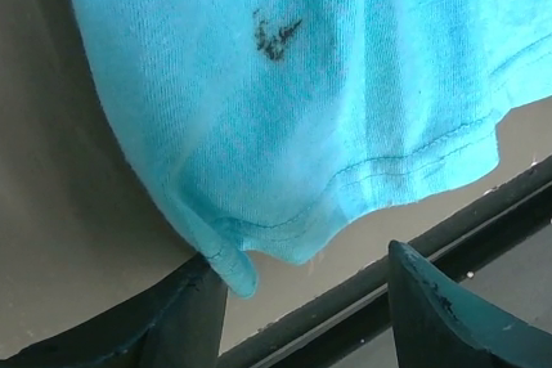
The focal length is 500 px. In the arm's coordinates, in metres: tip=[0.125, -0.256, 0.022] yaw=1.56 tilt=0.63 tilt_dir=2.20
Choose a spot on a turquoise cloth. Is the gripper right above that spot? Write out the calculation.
Turquoise cloth: at (313, 50)
Where the gripper would land: (301, 251)
Error right in the image ≈ 0.001 m
Error up in the image ≈ 0.060 m
Image right, in the arm's axes = (cos(yaw), sin(yaw)) = (cos(1.56), sin(1.56)) = (0.011, 1.000)
Image up, in the arm's axes = (-sin(yaw), cos(yaw)) = (-1.000, 0.011)
Move = error right * image right + error up * image up = 0.001 * (0.011, 1.000) + 0.060 * (-1.000, 0.011) = (-0.060, 0.002) m
Goal = tip + move = (0.125, -0.256) + (-0.060, 0.002) = (0.065, -0.254) m
Distance to move = sqrt((-0.060)^2 + 0.002^2) = 0.060 m
Lined up (within 0.02 m)? 0.060 >= 0.02, so no
